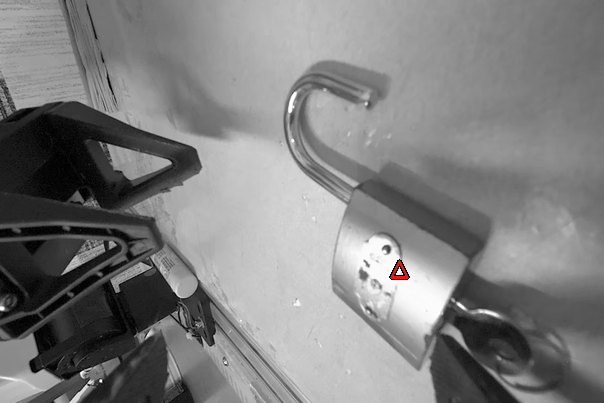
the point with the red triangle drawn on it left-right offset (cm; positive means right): +3.0
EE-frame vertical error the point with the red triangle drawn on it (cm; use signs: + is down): -2.5
